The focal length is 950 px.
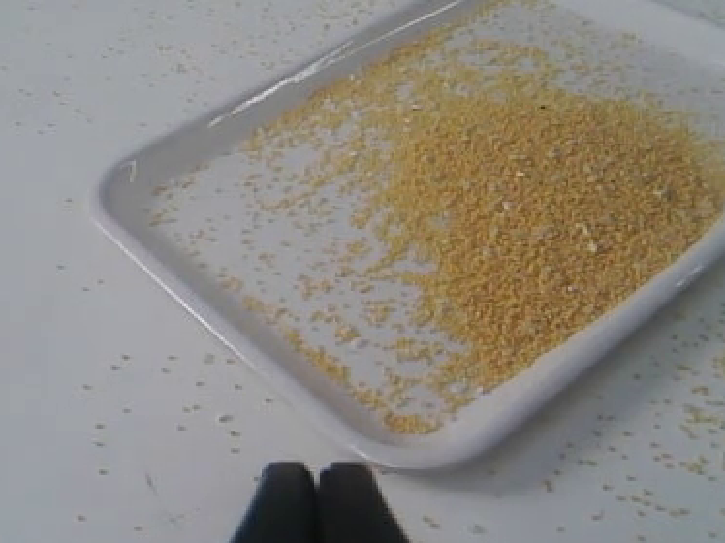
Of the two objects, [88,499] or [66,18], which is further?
[66,18]

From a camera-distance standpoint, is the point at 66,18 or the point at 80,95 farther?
the point at 66,18

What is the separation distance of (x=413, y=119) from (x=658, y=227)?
0.109m

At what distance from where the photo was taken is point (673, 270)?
32.4 centimetres

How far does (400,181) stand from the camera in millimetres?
367

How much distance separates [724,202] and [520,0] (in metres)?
0.165

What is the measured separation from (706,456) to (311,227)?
15.4 centimetres

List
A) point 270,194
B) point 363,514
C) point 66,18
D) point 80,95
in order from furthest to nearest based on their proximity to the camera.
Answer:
point 66,18 → point 80,95 → point 270,194 → point 363,514

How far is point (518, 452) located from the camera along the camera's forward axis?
0.919 feet

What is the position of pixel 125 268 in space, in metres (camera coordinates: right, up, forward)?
(-0.087, 0.001, 0.344)

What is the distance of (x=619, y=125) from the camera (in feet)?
1.270

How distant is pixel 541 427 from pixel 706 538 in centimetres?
5.2

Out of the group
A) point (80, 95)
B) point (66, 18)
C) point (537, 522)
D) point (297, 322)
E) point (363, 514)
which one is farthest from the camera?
point (66, 18)

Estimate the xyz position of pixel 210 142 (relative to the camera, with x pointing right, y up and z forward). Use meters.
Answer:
(-0.063, 0.054, 0.394)

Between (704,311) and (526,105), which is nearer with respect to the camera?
(704,311)

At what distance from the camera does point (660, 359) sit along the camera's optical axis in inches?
12.00

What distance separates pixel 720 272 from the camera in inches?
13.05

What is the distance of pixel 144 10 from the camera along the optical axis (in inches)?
19.12

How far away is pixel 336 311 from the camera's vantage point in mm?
321

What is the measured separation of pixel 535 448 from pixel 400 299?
70mm

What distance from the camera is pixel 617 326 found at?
307mm

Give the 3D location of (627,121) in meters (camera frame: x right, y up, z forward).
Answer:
(0.105, 0.060, 0.389)

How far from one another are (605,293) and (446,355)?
58 millimetres
